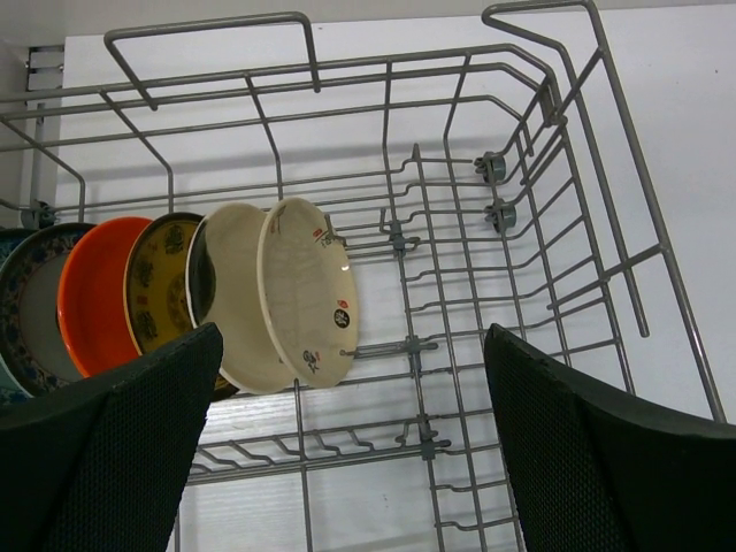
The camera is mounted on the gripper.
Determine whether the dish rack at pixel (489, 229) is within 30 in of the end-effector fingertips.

yes

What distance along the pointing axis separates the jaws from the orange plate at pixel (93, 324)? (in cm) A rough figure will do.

9

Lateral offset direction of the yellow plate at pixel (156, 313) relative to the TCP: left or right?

left

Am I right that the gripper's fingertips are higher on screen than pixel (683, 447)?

yes

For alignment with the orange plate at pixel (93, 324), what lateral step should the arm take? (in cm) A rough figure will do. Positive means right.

-19

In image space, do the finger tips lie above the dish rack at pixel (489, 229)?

no

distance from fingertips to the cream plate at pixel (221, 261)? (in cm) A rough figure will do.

22

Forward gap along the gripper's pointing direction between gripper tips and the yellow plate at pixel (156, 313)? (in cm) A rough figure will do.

10

